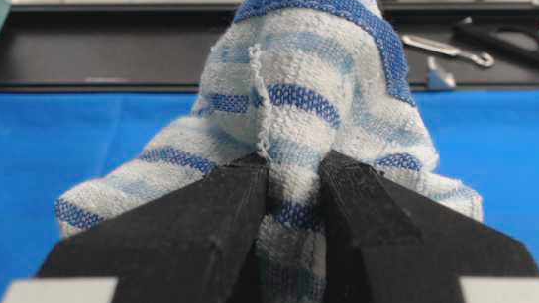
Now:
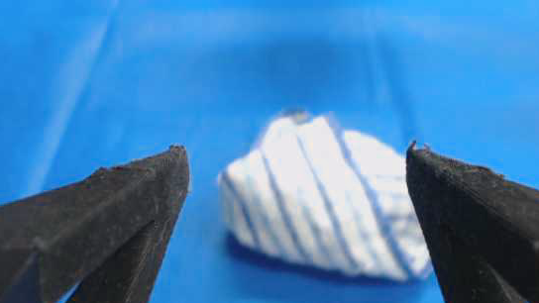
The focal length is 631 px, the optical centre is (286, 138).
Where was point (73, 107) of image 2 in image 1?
out of view
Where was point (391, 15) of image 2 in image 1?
hidden
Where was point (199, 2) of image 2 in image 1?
hidden
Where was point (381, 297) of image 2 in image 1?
out of view
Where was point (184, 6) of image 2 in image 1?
hidden
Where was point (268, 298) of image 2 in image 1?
out of view
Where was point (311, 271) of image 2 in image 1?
out of view
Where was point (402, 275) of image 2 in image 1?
out of view
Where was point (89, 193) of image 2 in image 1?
on the gripper
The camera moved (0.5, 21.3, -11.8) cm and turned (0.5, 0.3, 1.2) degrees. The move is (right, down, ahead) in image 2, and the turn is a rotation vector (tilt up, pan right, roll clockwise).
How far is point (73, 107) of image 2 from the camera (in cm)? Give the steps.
Same point in image 1: out of view, so can't triangulate
Estimated depth ≈ 54.4 cm
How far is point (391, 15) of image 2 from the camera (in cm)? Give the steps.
Same point in image 1: hidden, so can't triangulate
Estimated depth ≈ 64.3 cm
